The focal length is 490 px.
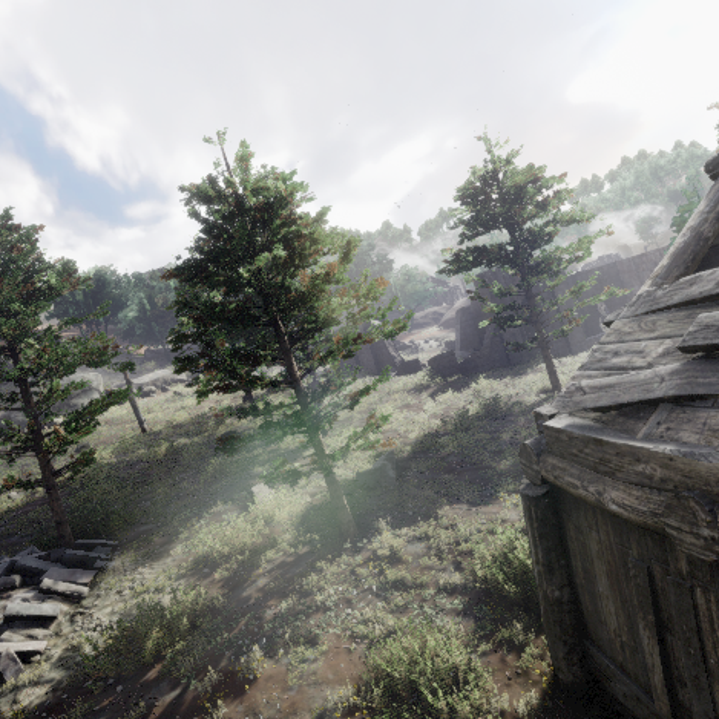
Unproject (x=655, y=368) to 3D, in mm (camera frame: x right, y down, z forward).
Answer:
(3014, 88, 5167)

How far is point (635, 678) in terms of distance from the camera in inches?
223

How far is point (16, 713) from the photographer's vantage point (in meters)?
8.52

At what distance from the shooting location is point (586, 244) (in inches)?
816

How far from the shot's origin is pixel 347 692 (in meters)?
7.15

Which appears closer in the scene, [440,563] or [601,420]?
[601,420]

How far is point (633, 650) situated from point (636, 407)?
2.71 m

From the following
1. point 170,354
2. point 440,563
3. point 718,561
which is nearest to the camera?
point 718,561

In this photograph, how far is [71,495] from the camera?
20.8 meters

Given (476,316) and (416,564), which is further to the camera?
(476,316)

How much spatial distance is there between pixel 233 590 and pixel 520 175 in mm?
18768

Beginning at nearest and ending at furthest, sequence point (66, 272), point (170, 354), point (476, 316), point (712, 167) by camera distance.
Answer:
1. point (712, 167)
2. point (66, 272)
3. point (476, 316)
4. point (170, 354)

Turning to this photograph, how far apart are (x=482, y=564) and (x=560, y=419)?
466 centimetres

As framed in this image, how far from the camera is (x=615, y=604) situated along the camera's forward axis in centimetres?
569

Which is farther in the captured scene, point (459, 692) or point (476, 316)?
point (476, 316)

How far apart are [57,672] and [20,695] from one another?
2.05 ft

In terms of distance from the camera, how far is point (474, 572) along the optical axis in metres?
9.58

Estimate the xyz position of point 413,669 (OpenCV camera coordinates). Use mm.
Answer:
(709, 4197, 6802)

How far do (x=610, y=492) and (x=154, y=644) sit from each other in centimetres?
876

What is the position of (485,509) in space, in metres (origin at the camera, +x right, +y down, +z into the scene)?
(2.96, 3.56, 11.91)

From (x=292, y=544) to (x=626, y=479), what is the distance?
8882mm

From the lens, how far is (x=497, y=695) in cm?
687

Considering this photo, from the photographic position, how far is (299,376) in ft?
38.3
